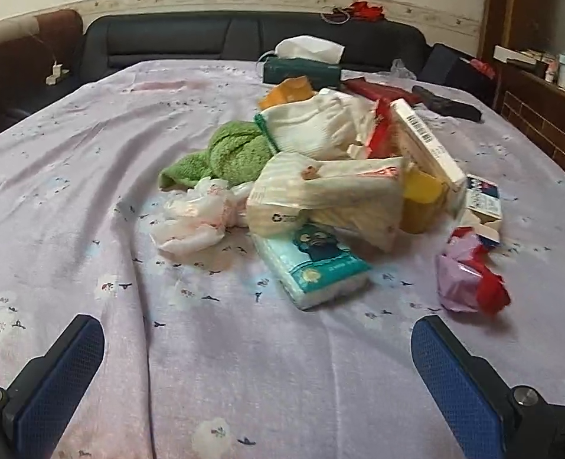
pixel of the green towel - <231, 159>
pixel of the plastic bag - <196, 212>
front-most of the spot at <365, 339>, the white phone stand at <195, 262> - no white phone stand visible
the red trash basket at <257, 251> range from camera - no red trash basket in view
